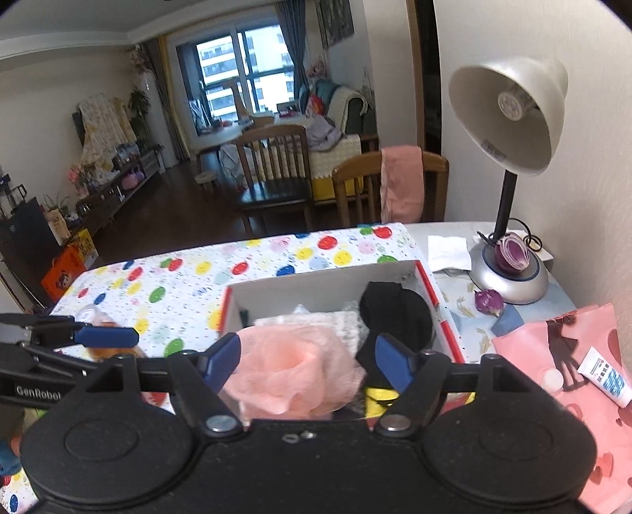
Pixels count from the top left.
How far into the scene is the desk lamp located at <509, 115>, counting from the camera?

9in

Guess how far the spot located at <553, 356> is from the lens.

12in

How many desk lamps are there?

There is one desk lamp.

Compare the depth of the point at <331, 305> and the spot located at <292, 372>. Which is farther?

the point at <331, 305>

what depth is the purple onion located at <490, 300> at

16in

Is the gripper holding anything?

No, the gripper doesn't appear to be holding anything.

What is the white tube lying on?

A pink patterned cloth or bag

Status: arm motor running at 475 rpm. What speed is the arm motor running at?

The arm motor is running at 475 rpm.

